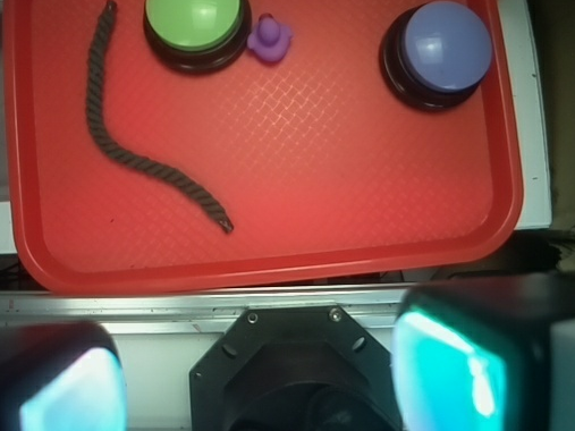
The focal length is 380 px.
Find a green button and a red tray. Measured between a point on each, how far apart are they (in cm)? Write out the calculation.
Green button: at (194, 7), depth ~ 26.4 cm
Red tray: at (372, 216), depth ~ 29.9 cm
Difference in the image plane ~ 20.4 cm
Depth difference = 29.9 - 26.4 = 3.5 cm
Distance = sqrt(difference in the image plane**2 + depth difference**2) = sqrt(20.4**2 + 3.5**2) = 20.7 cm
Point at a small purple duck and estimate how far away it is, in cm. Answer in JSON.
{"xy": [270, 37], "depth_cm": 27.7}
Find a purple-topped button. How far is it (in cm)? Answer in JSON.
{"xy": [438, 49], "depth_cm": 27.3}
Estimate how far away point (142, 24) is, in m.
0.30
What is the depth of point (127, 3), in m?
0.30
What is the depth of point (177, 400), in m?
0.29
